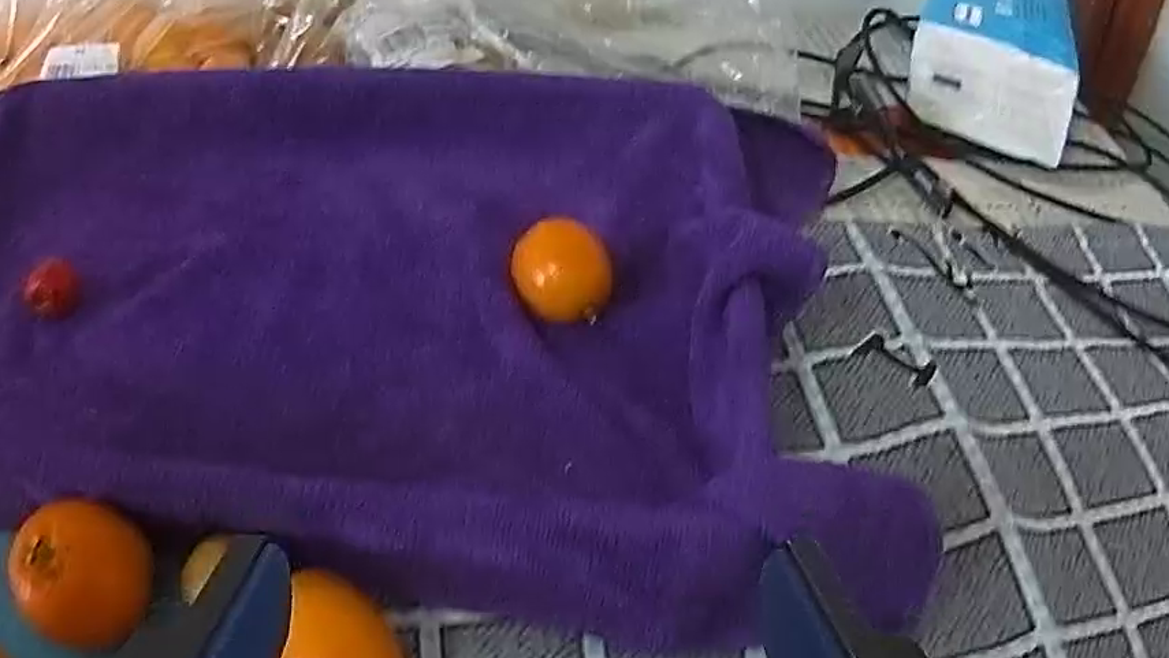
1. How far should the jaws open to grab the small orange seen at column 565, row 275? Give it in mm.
Roughly 32 mm.
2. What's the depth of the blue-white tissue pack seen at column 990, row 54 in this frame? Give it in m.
Roughly 0.344 m.
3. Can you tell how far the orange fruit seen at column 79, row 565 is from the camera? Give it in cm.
Roughly 18.8 cm.
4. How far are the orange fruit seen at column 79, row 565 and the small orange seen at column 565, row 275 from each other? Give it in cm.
Roughly 16.8 cm.
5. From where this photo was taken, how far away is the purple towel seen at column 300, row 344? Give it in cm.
Roughly 27.4 cm.
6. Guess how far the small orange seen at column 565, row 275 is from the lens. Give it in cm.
Roughly 26.7 cm.
